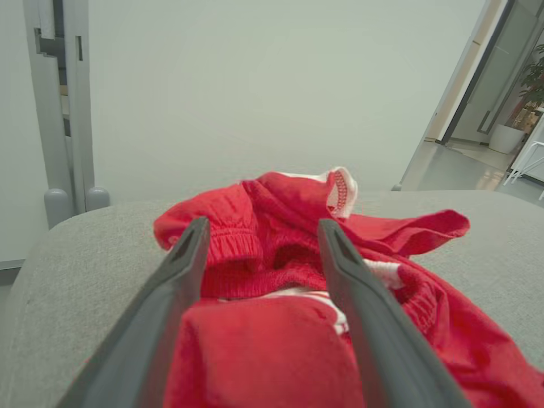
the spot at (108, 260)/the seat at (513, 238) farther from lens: The seat at (513, 238)
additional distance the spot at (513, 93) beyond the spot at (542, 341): 385.0cm
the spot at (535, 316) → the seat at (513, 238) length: 22.7cm
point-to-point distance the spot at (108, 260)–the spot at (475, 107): 489.2cm
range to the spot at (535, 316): 29.1cm
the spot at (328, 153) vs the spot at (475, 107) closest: The spot at (328, 153)
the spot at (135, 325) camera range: 6.4cm
